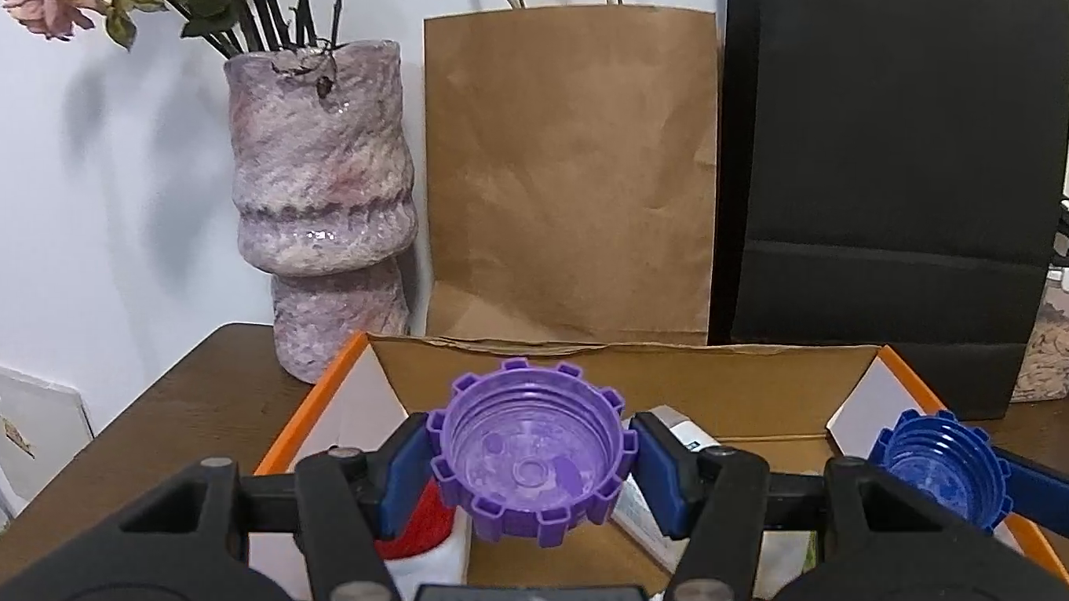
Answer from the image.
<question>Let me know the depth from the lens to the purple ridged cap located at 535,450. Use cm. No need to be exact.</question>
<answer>15</answer>
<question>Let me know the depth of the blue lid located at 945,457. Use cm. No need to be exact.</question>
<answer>15</answer>
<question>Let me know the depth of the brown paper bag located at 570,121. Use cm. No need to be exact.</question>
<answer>37</answer>
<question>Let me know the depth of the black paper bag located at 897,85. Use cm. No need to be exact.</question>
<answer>29</answer>
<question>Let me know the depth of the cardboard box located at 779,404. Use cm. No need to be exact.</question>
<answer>34</answer>
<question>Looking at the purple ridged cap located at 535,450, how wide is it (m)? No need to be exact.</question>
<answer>0.05</answer>
